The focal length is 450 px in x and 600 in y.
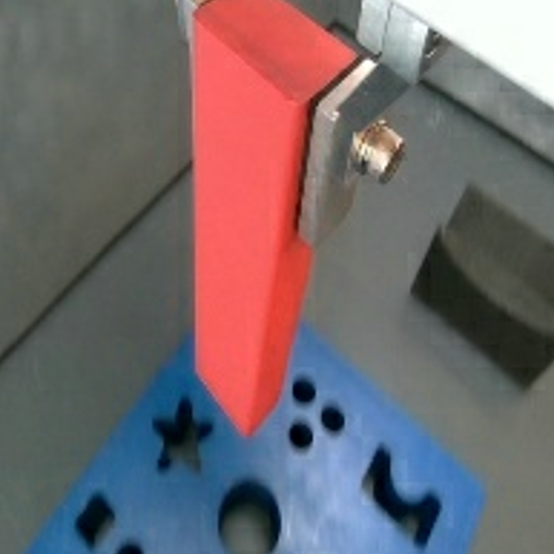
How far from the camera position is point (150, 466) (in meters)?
0.318

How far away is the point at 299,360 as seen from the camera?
36.3 cm

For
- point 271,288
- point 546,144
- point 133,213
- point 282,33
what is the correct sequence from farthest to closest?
point 546,144
point 133,213
point 271,288
point 282,33

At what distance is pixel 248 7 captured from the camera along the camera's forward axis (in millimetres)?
126

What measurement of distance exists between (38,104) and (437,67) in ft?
1.544

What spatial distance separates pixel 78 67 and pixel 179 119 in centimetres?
11.4

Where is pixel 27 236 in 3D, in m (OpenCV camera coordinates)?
(-0.232, -0.028, 0.397)

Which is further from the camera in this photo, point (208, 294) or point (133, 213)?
point (133, 213)

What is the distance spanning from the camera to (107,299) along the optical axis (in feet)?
1.404

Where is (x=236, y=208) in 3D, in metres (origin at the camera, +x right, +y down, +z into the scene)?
(-0.013, -0.017, 0.143)

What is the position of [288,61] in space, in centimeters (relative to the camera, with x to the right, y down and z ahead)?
(0.3, -4.2, 11.6)

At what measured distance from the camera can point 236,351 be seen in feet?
0.619

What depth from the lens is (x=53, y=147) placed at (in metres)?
0.406

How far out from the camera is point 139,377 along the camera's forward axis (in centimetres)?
39.8

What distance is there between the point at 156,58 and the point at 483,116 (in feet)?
1.291

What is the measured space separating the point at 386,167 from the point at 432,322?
1.177ft

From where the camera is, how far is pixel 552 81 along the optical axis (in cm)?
6.6

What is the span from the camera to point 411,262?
0.475 m

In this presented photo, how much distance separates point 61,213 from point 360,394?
11.81 inches

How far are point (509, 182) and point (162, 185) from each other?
39.5 centimetres

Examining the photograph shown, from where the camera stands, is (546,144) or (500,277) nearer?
(500,277)

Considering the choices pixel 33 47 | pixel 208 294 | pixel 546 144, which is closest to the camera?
pixel 208 294
